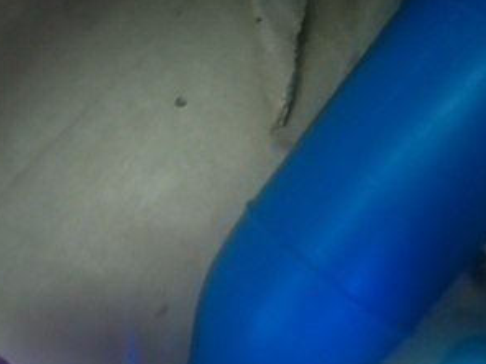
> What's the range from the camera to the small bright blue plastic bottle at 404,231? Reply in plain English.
From the viewpoint of this photo, the small bright blue plastic bottle at 404,231 is 74 mm away.
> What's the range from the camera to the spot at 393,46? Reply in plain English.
From the viewpoint of this photo, the spot at 393,46 is 77 mm away.
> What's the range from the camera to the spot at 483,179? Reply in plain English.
From the viewpoint of this photo, the spot at 483,179 is 73 mm away.
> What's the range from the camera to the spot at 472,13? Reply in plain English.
From the viewpoint of this photo, the spot at 472,13 is 71 mm away.
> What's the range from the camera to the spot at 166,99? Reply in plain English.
From the viewpoint of this photo, the spot at 166,99 is 106 mm away.
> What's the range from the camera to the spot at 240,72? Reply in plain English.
From the viewpoint of this photo, the spot at 240,72 is 106 mm away.
